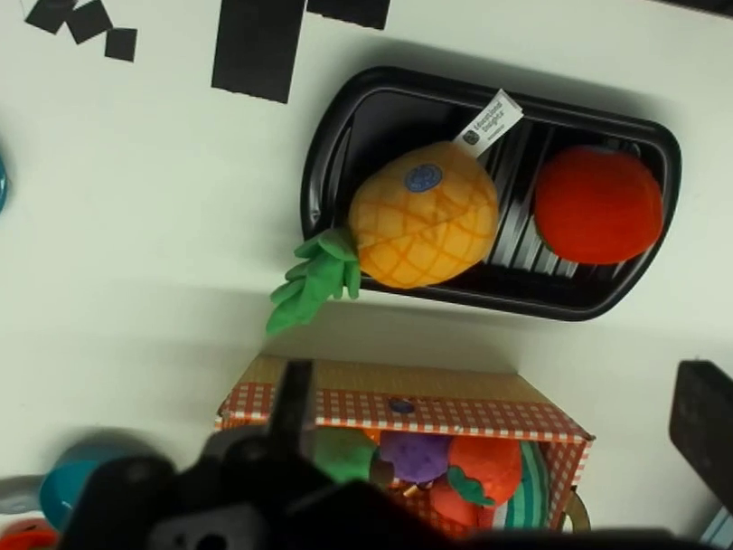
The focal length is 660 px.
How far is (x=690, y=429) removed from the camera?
150 mm

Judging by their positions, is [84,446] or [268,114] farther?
[84,446]

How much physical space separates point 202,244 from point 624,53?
320 millimetres

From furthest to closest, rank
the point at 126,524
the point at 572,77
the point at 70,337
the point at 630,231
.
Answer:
the point at 70,337, the point at 572,77, the point at 630,231, the point at 126,524

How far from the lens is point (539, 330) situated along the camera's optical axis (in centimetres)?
54.5

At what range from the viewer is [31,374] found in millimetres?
541

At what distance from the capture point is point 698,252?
517 mm

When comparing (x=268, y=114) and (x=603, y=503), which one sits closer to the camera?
(x=268, y=114)

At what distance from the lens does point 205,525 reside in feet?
0.36

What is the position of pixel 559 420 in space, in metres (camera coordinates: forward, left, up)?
(0.489, -0.143, -0.108)

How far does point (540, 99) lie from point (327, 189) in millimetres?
148

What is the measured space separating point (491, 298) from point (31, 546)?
48.9 cm

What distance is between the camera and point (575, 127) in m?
0.43

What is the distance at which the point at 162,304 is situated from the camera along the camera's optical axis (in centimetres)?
51.5

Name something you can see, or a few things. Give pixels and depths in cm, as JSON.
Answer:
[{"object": "round red plush toy", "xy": [598, 205], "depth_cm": 41.4}]

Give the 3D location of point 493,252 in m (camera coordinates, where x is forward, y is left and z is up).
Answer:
(0.503, -0.096, 0.017)

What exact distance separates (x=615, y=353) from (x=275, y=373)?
0.936 feet

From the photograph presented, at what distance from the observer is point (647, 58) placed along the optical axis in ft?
1.45
